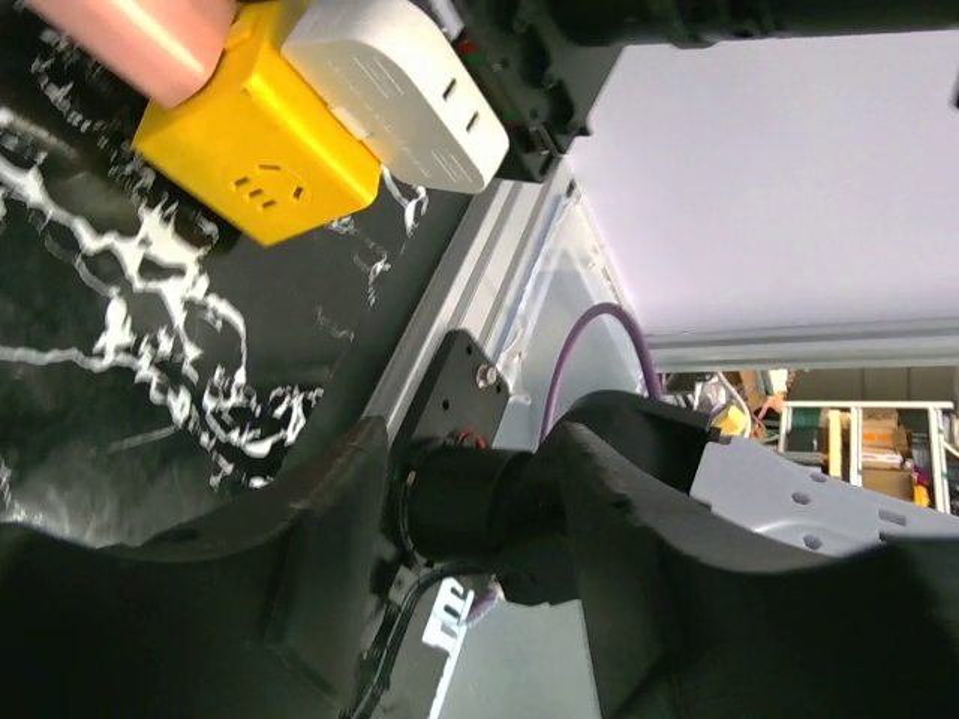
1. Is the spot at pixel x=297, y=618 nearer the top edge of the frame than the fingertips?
no
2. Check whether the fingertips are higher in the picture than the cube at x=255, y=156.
no
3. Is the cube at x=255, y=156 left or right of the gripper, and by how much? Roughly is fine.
left: 71 mm
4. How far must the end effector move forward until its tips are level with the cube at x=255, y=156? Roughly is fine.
88 mm
